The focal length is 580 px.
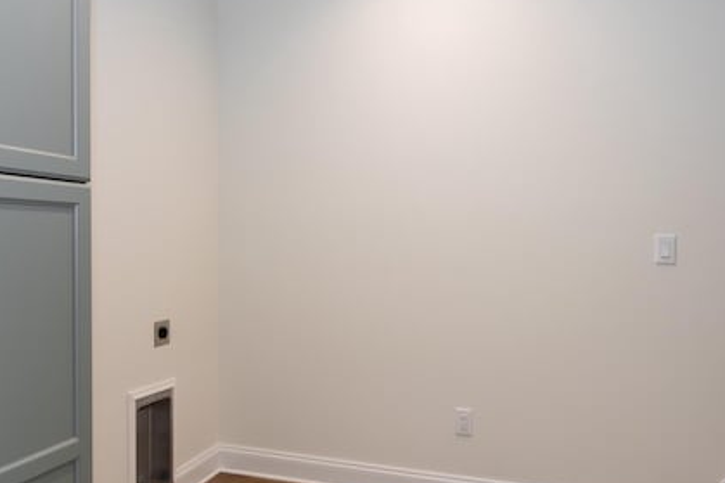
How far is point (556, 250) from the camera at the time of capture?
2.55 meters

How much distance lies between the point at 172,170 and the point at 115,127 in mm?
407

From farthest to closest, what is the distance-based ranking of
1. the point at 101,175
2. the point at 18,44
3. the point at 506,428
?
the point at 506,428 > the point at 101,175 > the point at 18,44

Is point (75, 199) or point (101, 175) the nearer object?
point (75, 199)

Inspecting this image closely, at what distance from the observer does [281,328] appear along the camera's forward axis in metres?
2.93

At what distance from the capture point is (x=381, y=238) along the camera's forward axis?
9.11 ft

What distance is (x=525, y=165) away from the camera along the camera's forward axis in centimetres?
258

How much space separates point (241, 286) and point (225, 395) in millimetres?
585

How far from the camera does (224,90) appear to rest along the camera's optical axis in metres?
3.01

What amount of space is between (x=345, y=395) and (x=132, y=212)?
1331 mm

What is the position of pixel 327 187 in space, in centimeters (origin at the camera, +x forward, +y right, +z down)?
(285, -18, -27)

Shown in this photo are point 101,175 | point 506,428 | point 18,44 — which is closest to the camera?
point 18,44

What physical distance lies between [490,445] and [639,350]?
0.76 m

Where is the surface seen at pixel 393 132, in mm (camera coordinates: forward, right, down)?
(2748, 143, -519)

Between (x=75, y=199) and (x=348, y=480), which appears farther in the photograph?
(x=348, y=480)

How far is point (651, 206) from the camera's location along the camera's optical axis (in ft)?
8.00

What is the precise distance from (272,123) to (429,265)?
3.54 feet

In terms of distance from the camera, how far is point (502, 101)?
2.59 metres

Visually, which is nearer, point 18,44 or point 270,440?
point 18,44

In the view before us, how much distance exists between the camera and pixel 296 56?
2882 mm

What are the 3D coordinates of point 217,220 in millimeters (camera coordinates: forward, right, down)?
(3020, -776, -111)

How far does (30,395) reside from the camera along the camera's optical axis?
131 centimetres

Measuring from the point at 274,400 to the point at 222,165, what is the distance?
49.5 inches
